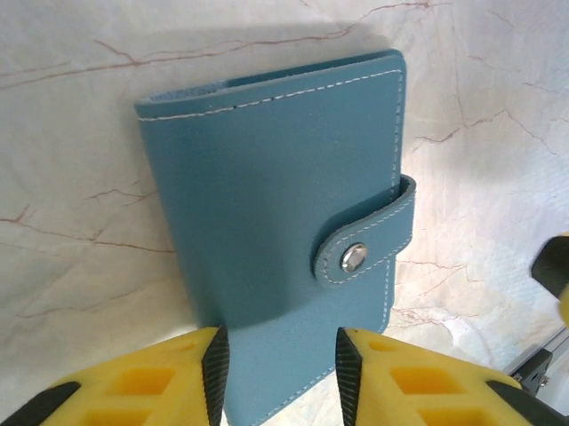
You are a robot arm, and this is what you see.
Quick one: depth of pixel (484, 280) in inches? Roughly is fine. Number only. -> 9
Quick one: depth of the card holder @ (267, 195) in inches? Roughly is fine. Number only. -> 3
Quick one: depth of pixel (545, 276) in inches? Roughly is fine. Number only. -> 4
Quick one: depth of pixel (260, 372) in inches? Roughly is fine. Number only. -> 4
Quick one: depth of pixel (72, 397) in inches? Roughly is fine. Number only. -> 2
